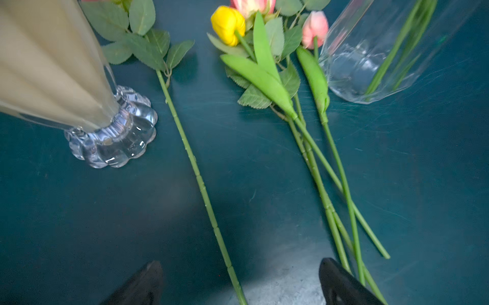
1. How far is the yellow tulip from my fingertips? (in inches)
8.7 in.
